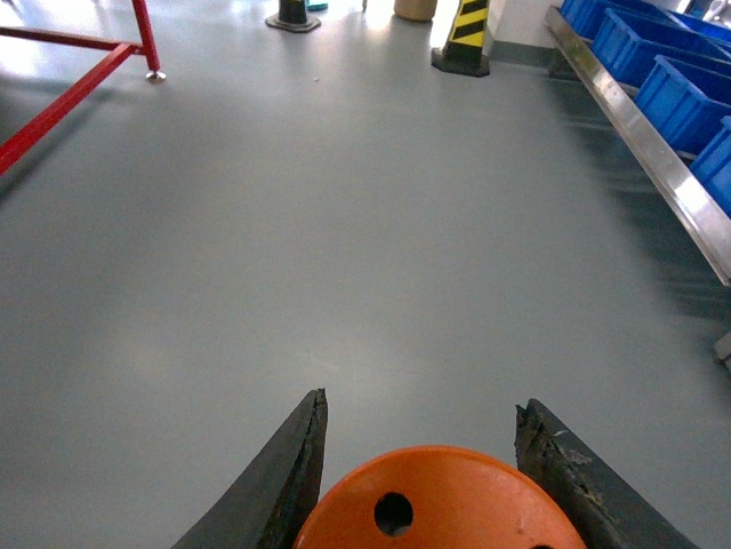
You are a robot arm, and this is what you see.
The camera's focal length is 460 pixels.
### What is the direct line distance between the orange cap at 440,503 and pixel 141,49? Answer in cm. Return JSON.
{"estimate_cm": 248.9}

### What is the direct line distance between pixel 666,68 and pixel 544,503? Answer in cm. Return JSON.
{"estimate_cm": 197.0}

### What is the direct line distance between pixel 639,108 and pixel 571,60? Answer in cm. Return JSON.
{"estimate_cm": 61.7}

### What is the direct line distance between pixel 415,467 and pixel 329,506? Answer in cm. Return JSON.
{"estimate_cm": 1.5}

